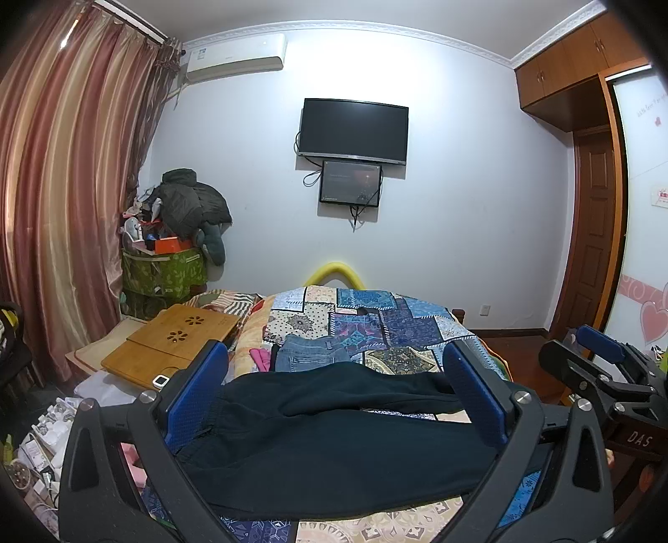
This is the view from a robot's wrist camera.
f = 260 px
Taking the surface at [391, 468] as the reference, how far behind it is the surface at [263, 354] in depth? The surface at [263, 354] is 43cm farther back.
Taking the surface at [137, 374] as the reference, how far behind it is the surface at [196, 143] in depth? The surface at [196, 143] is 114cm farther back.
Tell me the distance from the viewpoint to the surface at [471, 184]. Maybe 167cm.
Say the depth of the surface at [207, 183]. Looks like 175cm.
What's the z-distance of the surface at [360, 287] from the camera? Roughly 185cm from the viewpoint.
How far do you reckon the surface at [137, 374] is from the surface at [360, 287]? About 153cm.
